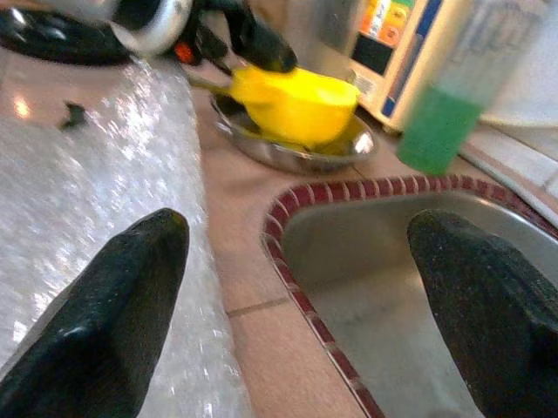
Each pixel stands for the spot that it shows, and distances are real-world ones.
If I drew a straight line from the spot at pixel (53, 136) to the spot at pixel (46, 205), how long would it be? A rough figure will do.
about 0.08 m
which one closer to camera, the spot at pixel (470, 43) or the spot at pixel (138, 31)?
the spot at pixel (138, 31)
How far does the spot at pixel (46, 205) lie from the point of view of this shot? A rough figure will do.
about 0.17 m
